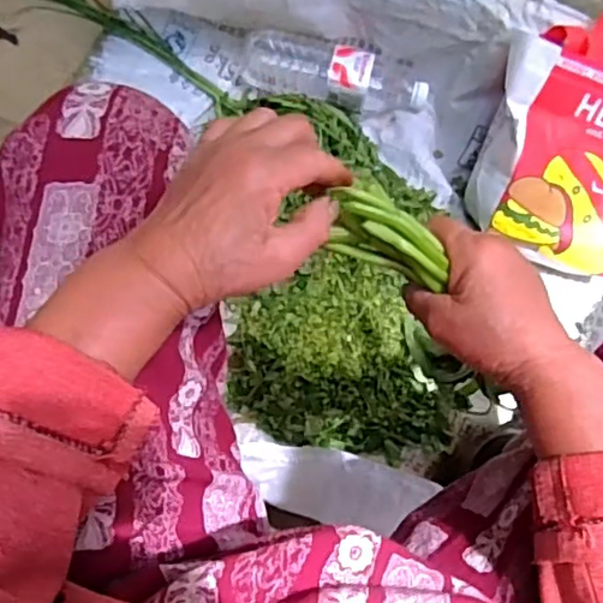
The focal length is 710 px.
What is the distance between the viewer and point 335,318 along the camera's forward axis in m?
0.811

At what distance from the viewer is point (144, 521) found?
37.9cm

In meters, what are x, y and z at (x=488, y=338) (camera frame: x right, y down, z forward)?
(0.104, 0.021, 0.392)

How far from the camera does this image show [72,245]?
378mm

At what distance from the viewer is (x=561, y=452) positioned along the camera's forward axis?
0.359m

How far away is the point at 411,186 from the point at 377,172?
1.74 inches

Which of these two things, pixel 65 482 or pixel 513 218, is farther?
pixel 513 218

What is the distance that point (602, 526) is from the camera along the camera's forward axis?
1.102 ft

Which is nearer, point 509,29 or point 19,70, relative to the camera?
point 509,29

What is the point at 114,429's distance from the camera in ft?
1.097

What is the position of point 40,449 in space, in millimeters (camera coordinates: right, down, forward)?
(-115, 66, 313)

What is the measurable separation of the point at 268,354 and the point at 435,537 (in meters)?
0.389

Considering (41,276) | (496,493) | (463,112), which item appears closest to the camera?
(41,276)

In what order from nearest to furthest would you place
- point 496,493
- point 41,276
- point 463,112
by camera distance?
1. point 41,276
2. point 496,493
3. point 463,112

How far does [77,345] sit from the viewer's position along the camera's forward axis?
328 millimetres

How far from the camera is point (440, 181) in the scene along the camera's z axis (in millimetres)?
859

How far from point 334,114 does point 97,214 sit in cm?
51.7

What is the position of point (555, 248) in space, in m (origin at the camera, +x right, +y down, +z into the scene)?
(0.286, -0.059, 0.796)

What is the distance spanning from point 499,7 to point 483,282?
493mm

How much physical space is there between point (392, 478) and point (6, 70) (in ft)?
2.105

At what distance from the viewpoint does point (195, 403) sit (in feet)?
1.414

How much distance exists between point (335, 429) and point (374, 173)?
312 millimetres

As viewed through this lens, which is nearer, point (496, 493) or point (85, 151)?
point (85, 151)
